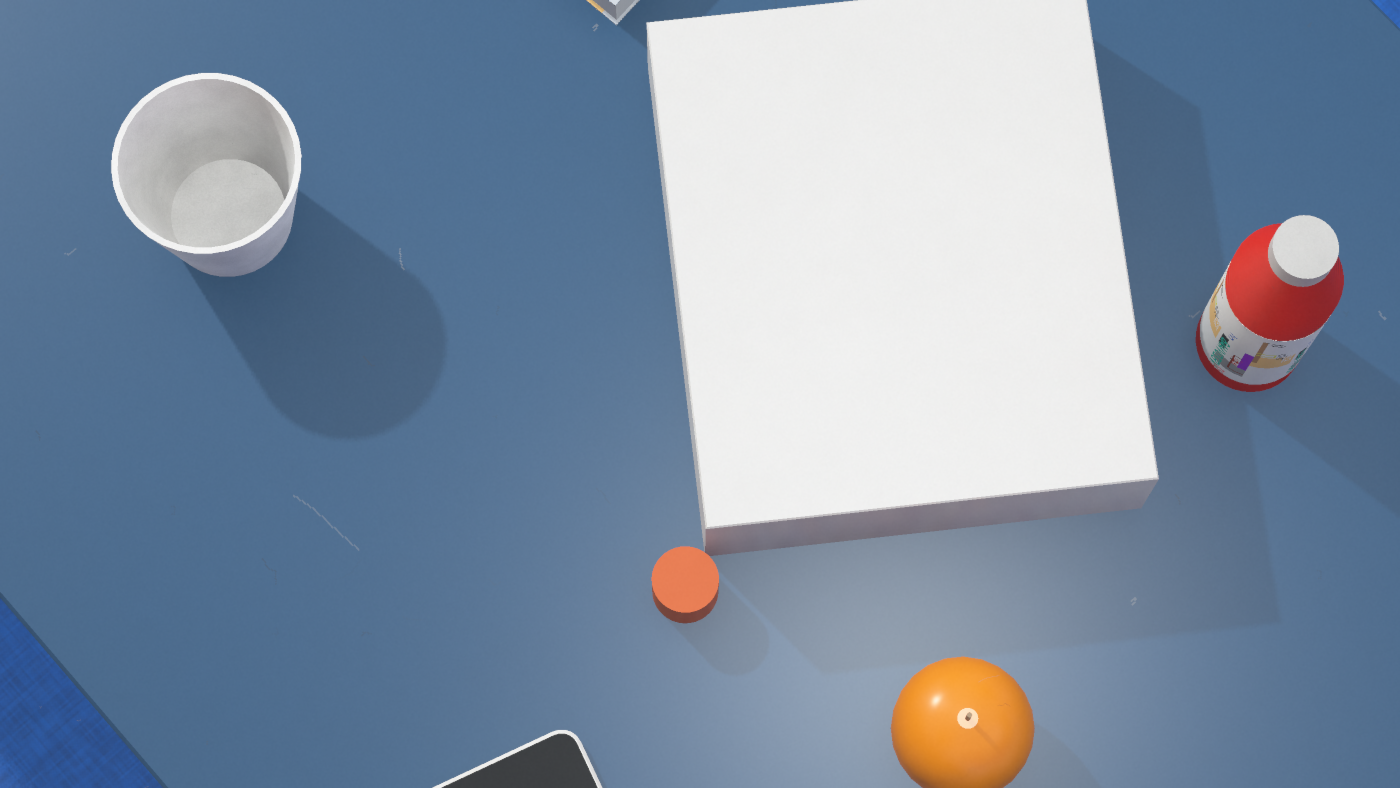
Determine the distance from the cap @ x=685, y=584 to point x=1251, y=231. -> Approximately 0.3 m.
Between point x=466, y=647 and point x=1061, y=762, how far is it? -> Roughly 0.3 m.
Along the viewing direction, how far away is the cup @ x=210, y=172? -> The cup @ x=210, y=172 sits about 1.7 m away.
what depth is point x=1061, y=762 at -> The camera is 1.7 m from point x=1061, y=762.
Where along the depth axis is the box @ x=897, y=270, counting from the camera? -> Depth: 1.6 m.
